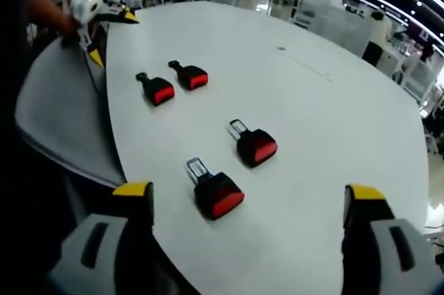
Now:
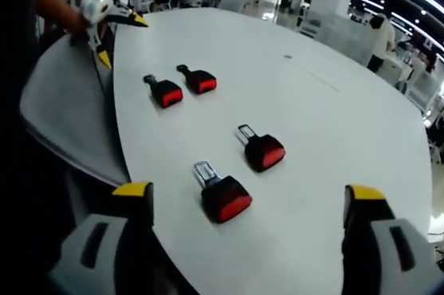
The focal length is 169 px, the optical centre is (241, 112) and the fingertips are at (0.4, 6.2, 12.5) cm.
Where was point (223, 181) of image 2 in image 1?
[215, 178]
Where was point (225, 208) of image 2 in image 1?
[217, 205]
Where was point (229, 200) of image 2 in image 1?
[222, 197]
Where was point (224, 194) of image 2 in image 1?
[216, 190]
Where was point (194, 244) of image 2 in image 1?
[189, 241]
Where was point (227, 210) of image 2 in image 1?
[220, 206]
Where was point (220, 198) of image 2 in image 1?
[213, 195]
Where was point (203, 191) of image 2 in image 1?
[196, 188]
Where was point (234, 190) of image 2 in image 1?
[226, 186]
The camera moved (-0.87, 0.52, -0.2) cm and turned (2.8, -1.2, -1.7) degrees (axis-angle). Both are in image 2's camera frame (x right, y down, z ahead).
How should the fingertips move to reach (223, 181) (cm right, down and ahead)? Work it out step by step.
Same point in image 1: (215, 178)
Lens distortion: small
Corrected for the turn = (215, 178) rotated by (-2.8, 1.2, 1.7) degrees = (216, 187)
Shift in x = 216 - 223 = -7 px, too small to triangulate
Estimated depth ≈ 19.4 cm
Right of the camera ≈ -2.2 cm
Down from the camera ≈ 8.6 cm
From the fingertips = (right, down, depth) - fingertips = (-2.2, 8.6, 19.4) - (0.4, 6.2, 12.5) = (-2.6, 2.4, 6.9) cm
Is that point where the fingertips would close? no
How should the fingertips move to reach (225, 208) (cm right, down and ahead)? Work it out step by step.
Same point in image 1: (217, 205)
Lens distortion: too large to triangulate
Estimated depth ≈ 16.7 cm
Right of the camera ≈ -1.8 cm
Down from the camera ≈ 10.9 cm
From the fingertips = (right, down, depth) - fingertips = (-1.8, 10.9, 16.7) - (0.4, 6.2, 12.5) = (-2.2, 4.7, 4.2) cm
Is that point where the fingertips would close? no
